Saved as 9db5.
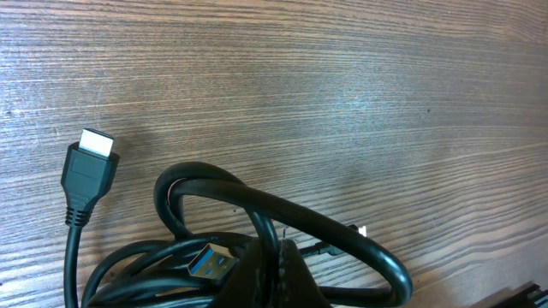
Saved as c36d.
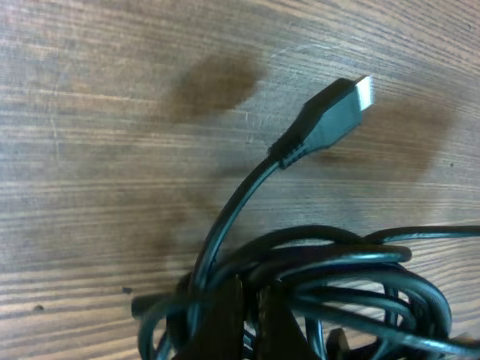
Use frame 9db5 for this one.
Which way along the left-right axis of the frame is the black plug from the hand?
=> Left
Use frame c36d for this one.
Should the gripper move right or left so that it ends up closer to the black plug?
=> Right
